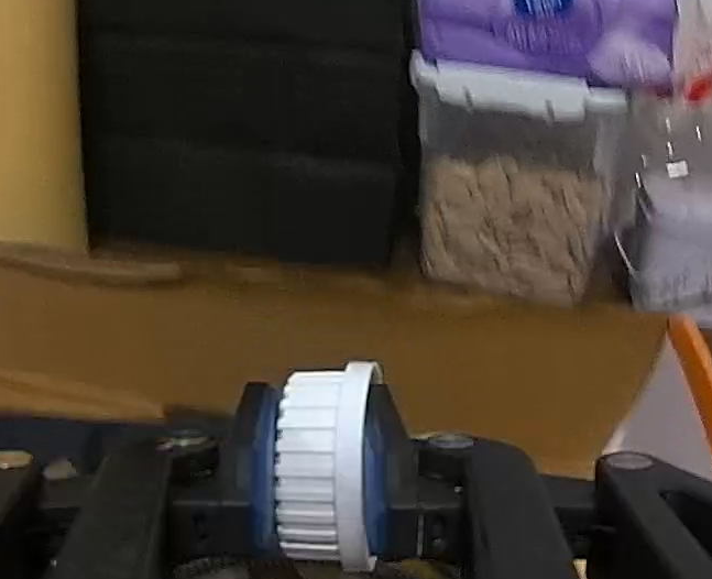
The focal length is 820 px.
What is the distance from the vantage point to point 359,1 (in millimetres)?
423

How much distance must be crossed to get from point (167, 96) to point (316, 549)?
41.2 centimetres

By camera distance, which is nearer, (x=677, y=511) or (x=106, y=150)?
(x=677, y=511)

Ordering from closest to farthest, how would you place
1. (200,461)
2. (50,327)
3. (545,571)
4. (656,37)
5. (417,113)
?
(545,571) < (200,461) < (50,327) < (656,37) < (417,113)

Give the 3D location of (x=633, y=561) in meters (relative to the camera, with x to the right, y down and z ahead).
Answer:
(0.029, 0.029, 0.079)

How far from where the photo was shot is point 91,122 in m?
0.491

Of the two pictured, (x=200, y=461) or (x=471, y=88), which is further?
(x=471, y=88)

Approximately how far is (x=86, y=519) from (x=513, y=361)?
22.9 centimetres

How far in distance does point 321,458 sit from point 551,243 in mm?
343

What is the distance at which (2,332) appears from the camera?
12.92 inches

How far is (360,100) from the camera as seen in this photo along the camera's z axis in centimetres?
44.5

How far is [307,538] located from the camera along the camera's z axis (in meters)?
0.104

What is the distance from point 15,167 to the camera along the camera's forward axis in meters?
0.388

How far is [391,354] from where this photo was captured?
0.298 metres

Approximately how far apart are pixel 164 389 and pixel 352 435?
232mm

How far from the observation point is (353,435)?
10.6 cm

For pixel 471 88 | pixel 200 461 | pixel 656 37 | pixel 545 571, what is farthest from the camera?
pixel 471 88

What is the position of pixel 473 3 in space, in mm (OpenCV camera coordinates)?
(61, -143, 394)

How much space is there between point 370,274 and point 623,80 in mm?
184

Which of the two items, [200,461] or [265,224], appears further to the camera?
[265,224]

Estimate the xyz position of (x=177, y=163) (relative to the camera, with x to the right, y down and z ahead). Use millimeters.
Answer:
(-108, -75, 483)

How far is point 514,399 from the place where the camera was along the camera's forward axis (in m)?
0.298

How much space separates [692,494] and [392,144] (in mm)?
380
